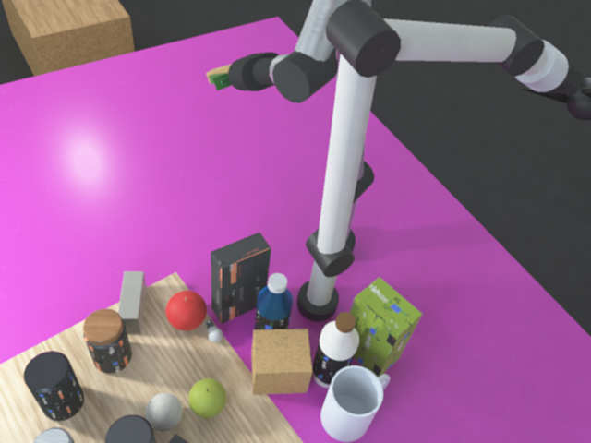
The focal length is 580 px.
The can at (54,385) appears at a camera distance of 33.5 inches.
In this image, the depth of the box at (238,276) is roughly 38.7 inches.
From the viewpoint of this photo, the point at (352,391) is 39.2 inches away.
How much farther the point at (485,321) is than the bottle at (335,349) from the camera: 8.7 inches.
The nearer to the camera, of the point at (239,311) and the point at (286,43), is the point at (239,311).
